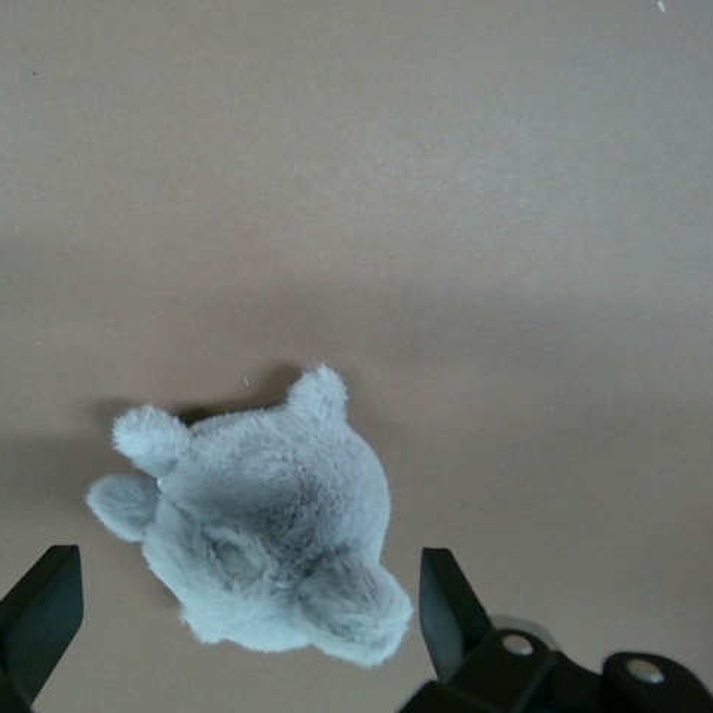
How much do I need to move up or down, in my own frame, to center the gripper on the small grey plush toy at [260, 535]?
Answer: Up 0.006 m
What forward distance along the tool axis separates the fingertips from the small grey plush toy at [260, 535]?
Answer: 0.019 m
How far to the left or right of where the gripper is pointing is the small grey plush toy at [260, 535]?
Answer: Right 0.002 m
